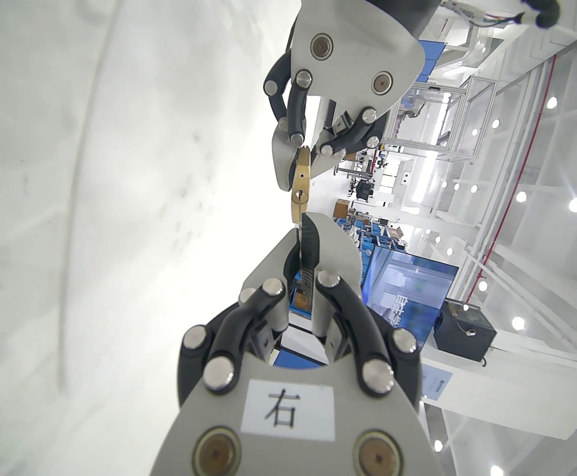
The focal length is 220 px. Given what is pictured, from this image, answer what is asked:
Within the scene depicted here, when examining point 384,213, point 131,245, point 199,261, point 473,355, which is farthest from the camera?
point 384,213

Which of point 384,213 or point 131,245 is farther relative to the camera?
point 384,213

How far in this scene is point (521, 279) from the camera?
399.0cm

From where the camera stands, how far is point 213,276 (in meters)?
0.264

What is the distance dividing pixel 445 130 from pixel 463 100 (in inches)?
14.38

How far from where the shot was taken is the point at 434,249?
6.321 m

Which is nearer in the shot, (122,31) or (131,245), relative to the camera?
(122,31)

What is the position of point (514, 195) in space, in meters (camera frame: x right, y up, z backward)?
(5.048, 0.686, -4.624)

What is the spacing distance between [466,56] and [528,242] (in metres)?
5.910

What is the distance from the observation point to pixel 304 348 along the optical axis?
2872 mm

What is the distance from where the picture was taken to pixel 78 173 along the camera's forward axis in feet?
0.376

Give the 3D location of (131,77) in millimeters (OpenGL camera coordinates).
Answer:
(-102, 93, -125)

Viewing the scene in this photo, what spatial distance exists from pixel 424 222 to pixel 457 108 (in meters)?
4.000

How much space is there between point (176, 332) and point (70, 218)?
164mm

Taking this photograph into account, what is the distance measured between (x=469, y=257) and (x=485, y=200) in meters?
1.513

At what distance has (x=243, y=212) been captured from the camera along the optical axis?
0.940 ft

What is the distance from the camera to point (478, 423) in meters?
3.742

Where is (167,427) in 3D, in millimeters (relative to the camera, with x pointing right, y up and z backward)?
(-162, -259, -250)

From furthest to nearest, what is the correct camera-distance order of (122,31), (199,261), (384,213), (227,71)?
(384,213)
(199,261)
(227,71)
(122,31)

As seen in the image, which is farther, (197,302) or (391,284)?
(391,284)

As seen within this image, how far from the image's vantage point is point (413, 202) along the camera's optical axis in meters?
6.620

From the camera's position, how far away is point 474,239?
5420 mm

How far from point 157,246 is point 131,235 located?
0.085 ft
